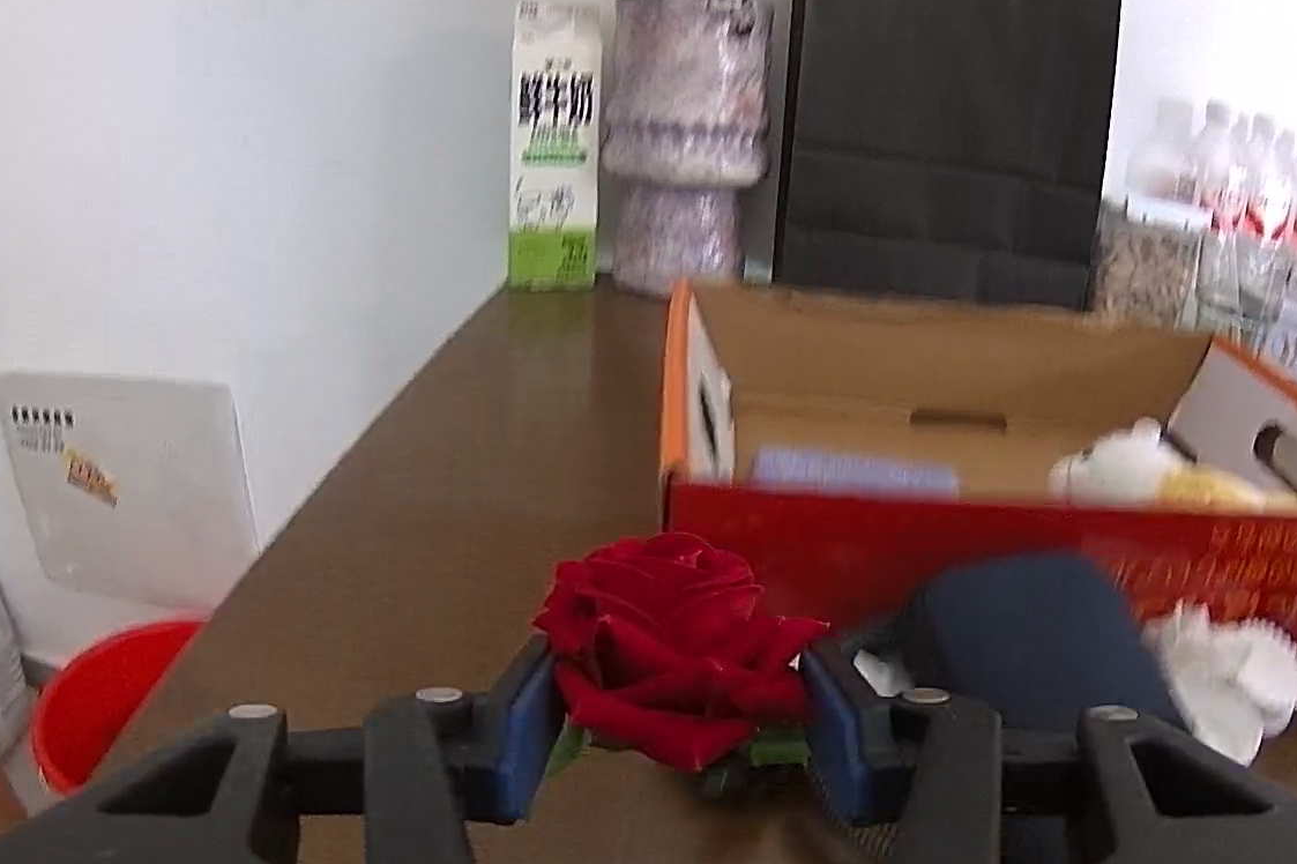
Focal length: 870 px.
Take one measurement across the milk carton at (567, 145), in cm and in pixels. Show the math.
True size ≈ 6.9 cm
Edges: (512, 144), (599, 146)
Apparent size = √((599 - 512)² + (146 - 144)²) = 87 px
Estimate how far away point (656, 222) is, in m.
0.67
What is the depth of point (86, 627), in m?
1.05
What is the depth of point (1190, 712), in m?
0.23
